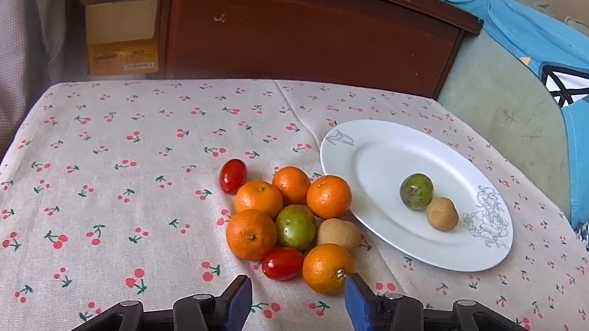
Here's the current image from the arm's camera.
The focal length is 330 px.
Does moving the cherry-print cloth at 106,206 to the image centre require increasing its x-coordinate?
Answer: Yes.
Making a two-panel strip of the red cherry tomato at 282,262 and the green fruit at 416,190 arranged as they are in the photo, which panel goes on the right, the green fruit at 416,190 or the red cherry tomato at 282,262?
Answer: The green fruit.
